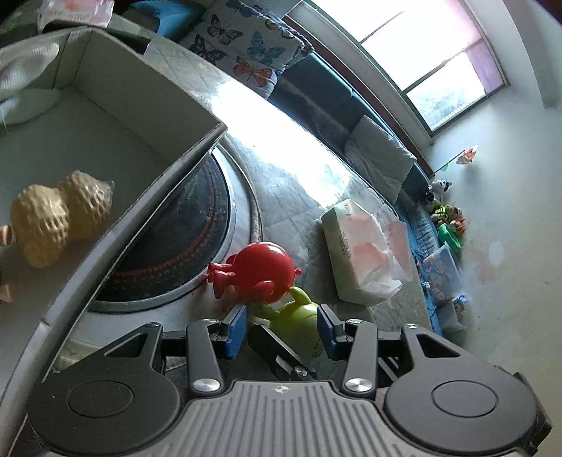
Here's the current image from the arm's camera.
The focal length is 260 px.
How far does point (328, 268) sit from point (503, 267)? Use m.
1.969 m.
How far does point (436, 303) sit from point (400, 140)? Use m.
1.540 m.
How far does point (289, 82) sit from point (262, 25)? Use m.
0.469 m.
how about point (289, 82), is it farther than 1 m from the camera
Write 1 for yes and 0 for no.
1
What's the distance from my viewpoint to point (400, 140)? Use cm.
217.2 cm.
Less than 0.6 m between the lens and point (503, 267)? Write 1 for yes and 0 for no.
0
